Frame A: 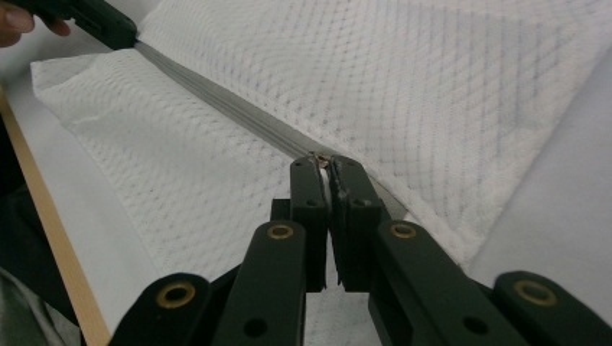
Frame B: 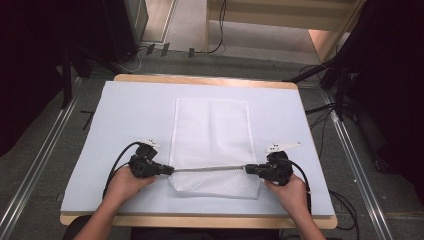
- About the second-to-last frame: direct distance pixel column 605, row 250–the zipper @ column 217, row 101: 187 mm.
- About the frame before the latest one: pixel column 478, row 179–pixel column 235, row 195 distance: 103 mm.
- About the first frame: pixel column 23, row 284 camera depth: 245 mm.
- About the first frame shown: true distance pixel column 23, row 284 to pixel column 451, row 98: 327 mm.
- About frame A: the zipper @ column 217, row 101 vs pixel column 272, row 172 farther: The zipper @ column 217, row 101.
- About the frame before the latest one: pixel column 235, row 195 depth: 147 mm.
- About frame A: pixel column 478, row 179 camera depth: 120 mm.
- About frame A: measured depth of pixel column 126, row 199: 183 mm.
